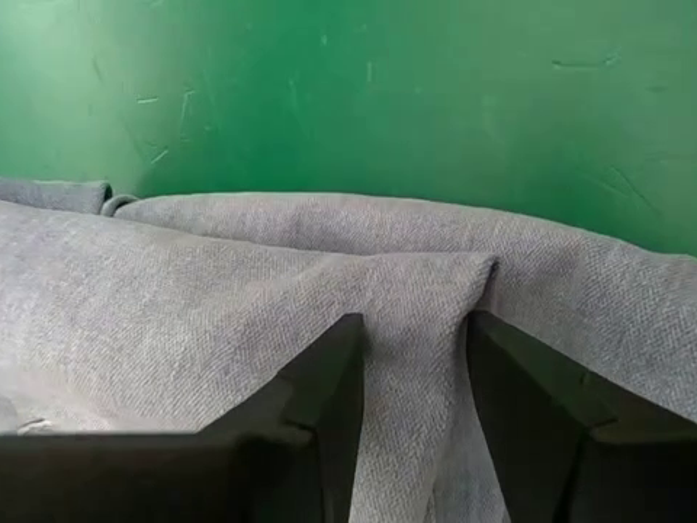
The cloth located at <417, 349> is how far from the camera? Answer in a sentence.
The cloth located at <417, 349> sits 10.8 cm from the camera.
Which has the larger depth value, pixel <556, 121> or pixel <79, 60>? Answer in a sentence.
Of the pair pixel <556, 121> and pixel <79, 60>, the one farther out is pixel <79, 60>.
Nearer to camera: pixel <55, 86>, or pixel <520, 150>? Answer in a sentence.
Between pixel <55, 86> and pixel <520, 150>, the one that comes first in depth is pixel <520, 150>.
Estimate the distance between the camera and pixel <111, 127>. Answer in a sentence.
Pixel <111, 127> is at a depth of 21.9 cm.
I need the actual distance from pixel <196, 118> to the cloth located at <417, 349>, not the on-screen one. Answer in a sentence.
A straight line from pixel <196, 118> to the cloth located at <417, 349> would be 14.6 cm long.
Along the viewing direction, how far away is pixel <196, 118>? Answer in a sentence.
By my estimate, pixel <196, 118> is 20.0 cm from the camera.
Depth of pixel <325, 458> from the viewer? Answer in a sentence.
Measured from the camera, pixel <325, 458> is 6.4 cm away.
